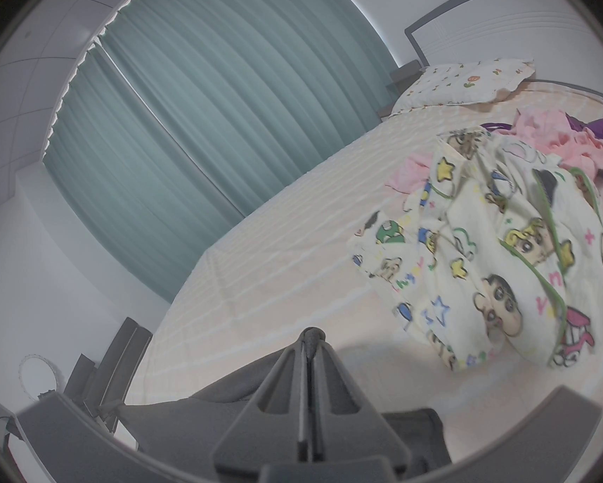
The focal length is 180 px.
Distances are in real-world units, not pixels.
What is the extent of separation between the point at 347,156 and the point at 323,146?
1.995 ft

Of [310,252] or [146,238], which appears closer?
[310,252]

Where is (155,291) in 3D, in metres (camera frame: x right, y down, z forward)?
(-1.874, 0.615, 1.905)

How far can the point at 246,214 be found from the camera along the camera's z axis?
1.490 meters

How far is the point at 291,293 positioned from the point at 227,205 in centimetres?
134.2

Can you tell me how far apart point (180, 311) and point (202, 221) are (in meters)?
1.043

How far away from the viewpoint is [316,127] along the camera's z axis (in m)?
1.187

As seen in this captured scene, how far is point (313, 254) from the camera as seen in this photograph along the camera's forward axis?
13.84 inches

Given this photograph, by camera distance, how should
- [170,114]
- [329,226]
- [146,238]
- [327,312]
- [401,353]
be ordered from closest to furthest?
[401,353], [327,312], [329,226], [170,114], [146,238]

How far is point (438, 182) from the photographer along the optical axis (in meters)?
0.145

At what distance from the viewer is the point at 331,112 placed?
1.137 metres

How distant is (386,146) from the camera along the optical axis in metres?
0.557

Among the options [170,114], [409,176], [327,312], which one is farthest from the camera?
[170,114]

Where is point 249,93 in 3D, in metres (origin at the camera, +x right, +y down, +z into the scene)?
(-0.355, -1.015, 1.021)

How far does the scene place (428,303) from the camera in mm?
138

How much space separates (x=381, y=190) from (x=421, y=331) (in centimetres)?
31.1

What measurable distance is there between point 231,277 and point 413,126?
82.4cm

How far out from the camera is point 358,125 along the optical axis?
119.3 centimetres

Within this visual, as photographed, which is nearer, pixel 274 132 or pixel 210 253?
pixel 210 253

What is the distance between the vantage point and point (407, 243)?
0.621ft

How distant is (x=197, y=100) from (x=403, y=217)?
151.5 centimetres

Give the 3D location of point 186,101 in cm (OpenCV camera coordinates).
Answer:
(-82.9, -101.5, 98.8)

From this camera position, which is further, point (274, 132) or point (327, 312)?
point (274, 132)
